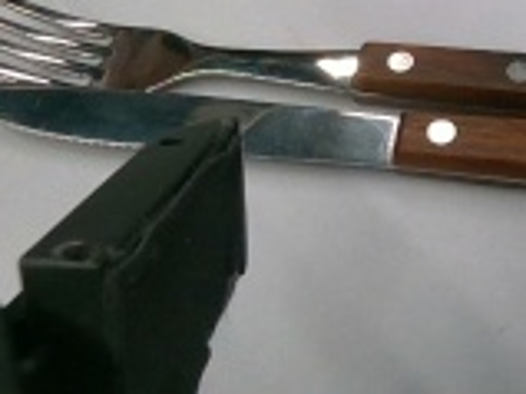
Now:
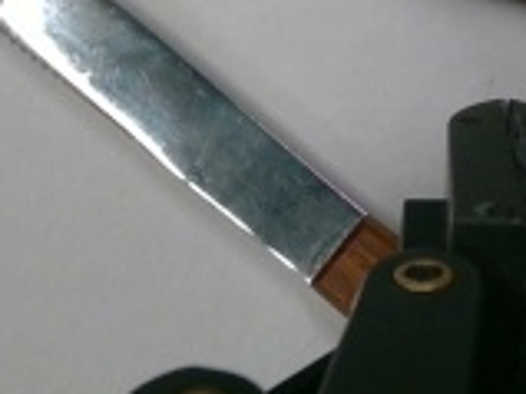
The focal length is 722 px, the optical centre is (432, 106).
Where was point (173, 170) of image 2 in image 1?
hidden
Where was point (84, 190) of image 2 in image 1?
hidden
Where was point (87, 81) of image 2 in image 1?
hidden
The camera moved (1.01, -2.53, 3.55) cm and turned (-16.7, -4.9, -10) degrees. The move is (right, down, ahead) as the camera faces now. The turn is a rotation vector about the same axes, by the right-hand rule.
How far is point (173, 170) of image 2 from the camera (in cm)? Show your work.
Same point in image 1: hidden, so can't triangulate
Estimated depth ≈ 11.3 cm
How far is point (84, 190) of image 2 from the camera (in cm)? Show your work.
Same point in image 1: hidden, so can't triangulate
Estimated depth ≈ 11.3 cm
